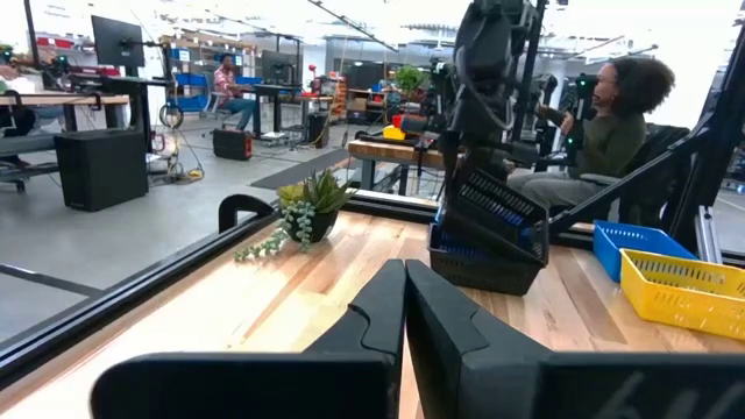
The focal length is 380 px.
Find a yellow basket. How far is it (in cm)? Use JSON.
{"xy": [683, 292], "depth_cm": 44.7}
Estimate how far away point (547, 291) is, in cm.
53.1
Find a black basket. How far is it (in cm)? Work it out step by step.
Location: (474, 269)
Edge pixels: (428, 248), (529, 286)
Span in the image = √((529 − 428)² + (286 − 248)²) = 108 px
Actual span ≈ 14.3 cm
Depth = focal length × actual span / span in the image = 380 × 14.3 / 108 = 50.3 cm
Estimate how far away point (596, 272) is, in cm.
60.9
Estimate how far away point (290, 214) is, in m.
0.593
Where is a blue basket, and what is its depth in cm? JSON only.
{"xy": [607, 243], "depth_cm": 61.1}
